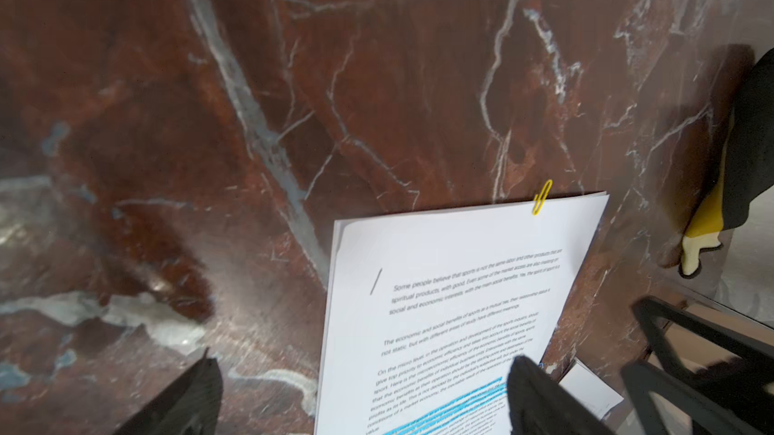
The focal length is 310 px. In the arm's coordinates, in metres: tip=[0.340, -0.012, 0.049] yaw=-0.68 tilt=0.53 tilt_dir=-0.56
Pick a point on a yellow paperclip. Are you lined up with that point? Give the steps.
Yellow paperclip: at (546, 187)
Spot straight below the gripper: (314, 297)
Gap right in the image ≈ 0.143 m
Gap up in the image ≈ 0.019 m
Image right, in the arm's axes = (cos(yaw), sin(yaw)) = (cos(-0.68), sin(-0.68)) = (0.778, -0.629)
Image up, in the arm's axes = (-sin(yaw), cos(yaw)) = (0.629, 0.778)
Move = gap right × image right + gap up × image up = 0.143 × (0.778, -0.629) + 0.019 × (0.629, 0.778) = (0.123, -0.075) m
New position = tip + move = (0.340, -0.012) + (0.123, -0.075) = (0.463, -0.087) m
Length of the move = √(0.123² + (-0.075)²) = 0.144 m
Lined up (within 0.02 m)? 0.144 ≥ 0.02, so no
